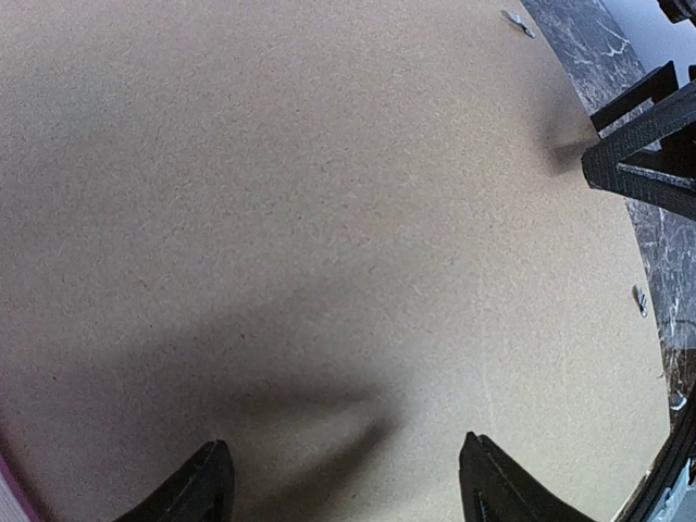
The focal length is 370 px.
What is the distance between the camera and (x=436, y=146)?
13.3cm

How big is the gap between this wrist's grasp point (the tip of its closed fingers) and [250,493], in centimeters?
3.3

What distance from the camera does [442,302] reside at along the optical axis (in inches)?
4.84

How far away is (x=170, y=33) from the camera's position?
4.26 inches

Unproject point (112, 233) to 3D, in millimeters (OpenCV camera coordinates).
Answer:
(-66, -8, 95)

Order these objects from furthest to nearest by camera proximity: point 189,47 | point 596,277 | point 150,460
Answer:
1. point 596,277
2. point 189,47
3. point 150,460

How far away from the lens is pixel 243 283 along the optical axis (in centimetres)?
10.6

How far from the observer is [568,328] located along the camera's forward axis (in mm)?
143

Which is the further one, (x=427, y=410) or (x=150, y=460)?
(x=427, y=410)

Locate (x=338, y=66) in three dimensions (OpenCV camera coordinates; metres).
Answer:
(0.000, -0.073, 0.126)

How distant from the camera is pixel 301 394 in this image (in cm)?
10.5

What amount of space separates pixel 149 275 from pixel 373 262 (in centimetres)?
6.9

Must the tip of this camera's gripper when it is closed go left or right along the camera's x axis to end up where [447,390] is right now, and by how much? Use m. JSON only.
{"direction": "right", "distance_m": 0.035}

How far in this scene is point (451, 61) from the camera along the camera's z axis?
144 mm

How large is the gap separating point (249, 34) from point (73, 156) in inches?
2.98

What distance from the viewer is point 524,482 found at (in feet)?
0.207

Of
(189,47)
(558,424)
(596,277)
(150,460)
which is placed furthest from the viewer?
(596,277)

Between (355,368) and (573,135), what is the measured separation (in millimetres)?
166

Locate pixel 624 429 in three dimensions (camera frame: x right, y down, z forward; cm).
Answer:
(16.9, 9.8, 16.0)

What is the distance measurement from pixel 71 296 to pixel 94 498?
0.062m

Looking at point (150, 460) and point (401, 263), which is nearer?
point (150, 460)

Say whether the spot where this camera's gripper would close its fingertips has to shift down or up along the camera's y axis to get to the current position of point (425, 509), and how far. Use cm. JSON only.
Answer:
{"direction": "down", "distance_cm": 3.5}

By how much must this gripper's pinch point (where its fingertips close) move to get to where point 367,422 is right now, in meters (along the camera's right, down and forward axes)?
(0.007, -0.004, 0.018)

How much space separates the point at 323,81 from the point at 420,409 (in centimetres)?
11.9

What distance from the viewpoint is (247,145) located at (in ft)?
0.368

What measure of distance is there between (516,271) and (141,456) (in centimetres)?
14.5

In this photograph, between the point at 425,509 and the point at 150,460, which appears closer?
the point at 150,460
